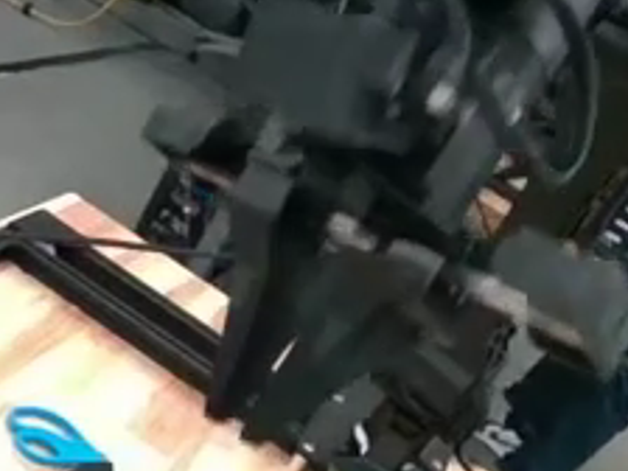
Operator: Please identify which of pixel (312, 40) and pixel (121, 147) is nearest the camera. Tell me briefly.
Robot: Looks like pixel (312, 40).
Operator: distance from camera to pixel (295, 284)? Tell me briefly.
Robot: Looks like 326mm.
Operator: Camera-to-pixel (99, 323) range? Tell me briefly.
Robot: 780mm from the camera.
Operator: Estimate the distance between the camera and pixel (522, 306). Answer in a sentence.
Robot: Pixel (522, 306) sits about 271mm away.
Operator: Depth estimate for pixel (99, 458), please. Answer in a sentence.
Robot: It's roughly 617mm from the lens.
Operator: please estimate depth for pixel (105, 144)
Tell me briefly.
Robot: 3726mm or so.
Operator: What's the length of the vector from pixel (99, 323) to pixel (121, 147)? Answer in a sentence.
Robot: That's roughly 3111mm.
